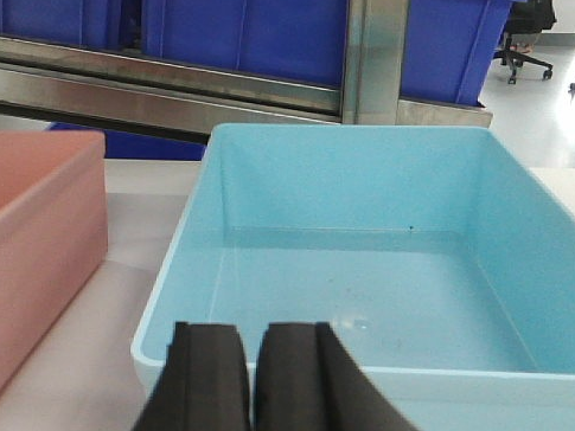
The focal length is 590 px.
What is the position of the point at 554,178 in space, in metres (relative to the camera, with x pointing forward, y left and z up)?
(0.685, -0.302, 0.043)

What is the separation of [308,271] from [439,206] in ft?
0.47

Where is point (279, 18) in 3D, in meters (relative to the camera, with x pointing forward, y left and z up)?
(0.733, 0.011, 0.248)

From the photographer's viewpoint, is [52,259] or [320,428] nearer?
[320,428]

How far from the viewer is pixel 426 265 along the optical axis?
19.86 inches

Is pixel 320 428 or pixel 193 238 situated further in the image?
pixel 193 238

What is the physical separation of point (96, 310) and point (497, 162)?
1.091 feet

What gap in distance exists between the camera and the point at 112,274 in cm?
48.1

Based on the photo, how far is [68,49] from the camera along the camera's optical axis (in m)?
0.72

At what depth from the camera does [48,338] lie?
40.9 centimetres

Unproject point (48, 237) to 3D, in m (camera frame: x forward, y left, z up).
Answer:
(0.388, 0.161, -0.015)

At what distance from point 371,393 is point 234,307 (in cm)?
36.7

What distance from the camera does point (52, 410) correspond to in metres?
0.35

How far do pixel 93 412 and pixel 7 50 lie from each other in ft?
1.77

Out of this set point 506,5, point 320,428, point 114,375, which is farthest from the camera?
point 506,5

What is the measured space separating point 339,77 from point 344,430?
71.2cm

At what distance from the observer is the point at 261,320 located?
17.13 inches

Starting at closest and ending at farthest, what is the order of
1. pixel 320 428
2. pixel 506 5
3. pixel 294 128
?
pixel 320 428
pixel 294 128
pixel 506 5

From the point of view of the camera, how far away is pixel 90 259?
1.535ft

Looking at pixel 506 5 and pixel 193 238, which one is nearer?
pixel 193 238

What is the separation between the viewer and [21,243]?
1.164ft

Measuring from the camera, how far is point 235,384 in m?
0.09

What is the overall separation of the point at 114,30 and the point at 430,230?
479mm
